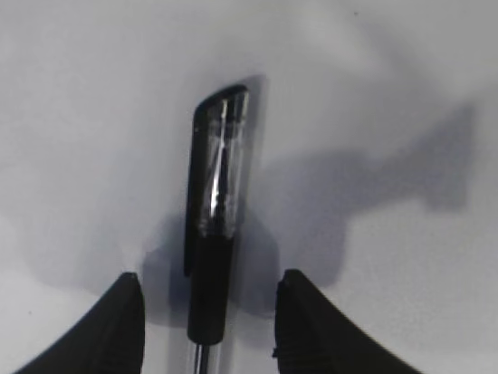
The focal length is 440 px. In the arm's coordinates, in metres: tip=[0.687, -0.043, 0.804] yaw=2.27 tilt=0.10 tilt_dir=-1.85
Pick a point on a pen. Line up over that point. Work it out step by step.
Pen: at (214, 254)
Spot straight below the gripper: (206, 284)
Error right in the picture ≈ 0.002 m
Error up in the picture ≈ 0.010 m
Picture right, in the arm's axes = (cos(yaw), sin(yaw)) = (cos(2.27), sin(2.27)) = (-0.644, 0.765)
Picture up, in the arm's axes = (-sin(yaw), cos(yaw)) = (-0.765, -0.644)
Move = error right × picture right + error up × picture up = 0.002 × (-0.644, 0.765) + 0.010 × (-0.765, -0.644) = (-0.009, -0.005) m
Target = tip + move = (0.687, -0.043) + (-0.009, -0.005) = (0.678, -0.048) m
Distance to move = √((-0.009)² + (-0.005)²) = 0.010 m
Lined up before moving (within 0.02 m)? 0.010 < 0.02, so yes
